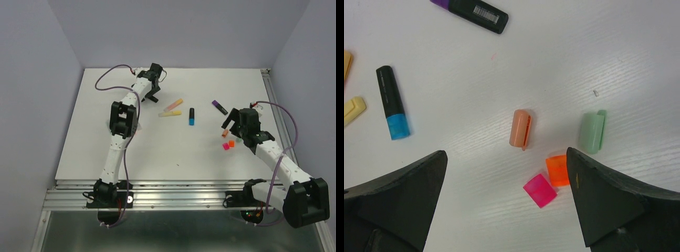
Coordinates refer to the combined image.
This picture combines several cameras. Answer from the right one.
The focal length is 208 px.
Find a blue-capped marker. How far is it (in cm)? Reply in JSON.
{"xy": [393, 102], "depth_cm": 28.4}
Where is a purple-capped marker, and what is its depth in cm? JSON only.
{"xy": [475, 9], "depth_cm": 23.6}
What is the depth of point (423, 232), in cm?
11.0
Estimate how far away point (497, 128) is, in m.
0.253
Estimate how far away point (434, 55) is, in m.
0.273
